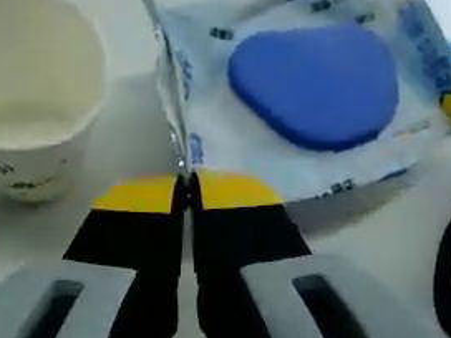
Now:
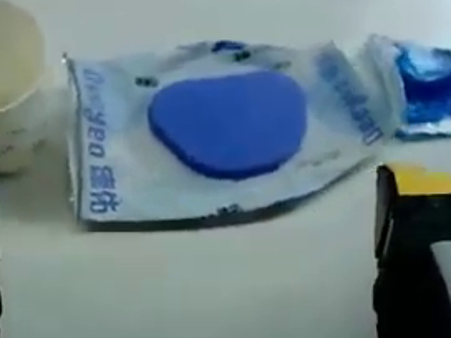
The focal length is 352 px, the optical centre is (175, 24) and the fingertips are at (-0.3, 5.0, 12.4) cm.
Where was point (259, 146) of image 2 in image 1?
[356, 111]
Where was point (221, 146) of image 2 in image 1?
[316, 110]
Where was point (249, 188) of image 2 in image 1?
[352, 160]
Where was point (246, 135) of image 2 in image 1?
[341, 97]
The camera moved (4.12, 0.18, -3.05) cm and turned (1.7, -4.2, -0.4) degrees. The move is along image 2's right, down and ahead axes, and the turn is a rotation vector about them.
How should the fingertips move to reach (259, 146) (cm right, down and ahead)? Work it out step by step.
Match in image 1: (356, 111)
Lens distortion: too large to triangulate
Depth ~ 20.4 cm
Right of the camera ~ 5.2 cm
Down from the camera ~ 7.5 cm
From the fingertips = (right, down, depth) - fingertips = (5.2, 7.5, 20.4) - (-0.3, 5.0, 12.4) = (5.5, 2.5, 8.0) cm
Would closing now pinch that exact spot? no
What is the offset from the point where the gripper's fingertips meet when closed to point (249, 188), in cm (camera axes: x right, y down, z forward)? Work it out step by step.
Match in image 1: (352, 160)
Lens distortion: too large to triangulate
Depth ~ 18.6 cm
Right of the camera ~ 4.3 cm
Down from the camera ~ 9.5 cm
From the fingertips = (right, down, depth) - fingertips = (4.3, 9.5, 18.6) - (-0.3, 5.0, 12.4) = (4.6, 4.5, 6.2) cm
Would closing now pinch that exact spot? no
